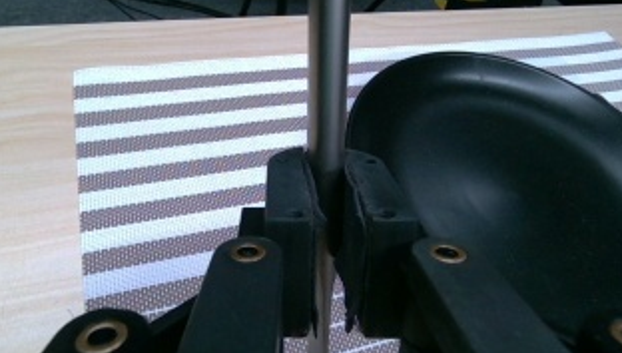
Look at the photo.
Could you estimate how far the plate at pixel [513, 176] is from the camera? About 267 mm.
How far would I have to move to get from the surface at [210, 190] to the plate at pixel [513, 176] in a straight line? About 179 mm.
Could you estimate how far the surface at [160, 138] is from the camera? About 242 mm.
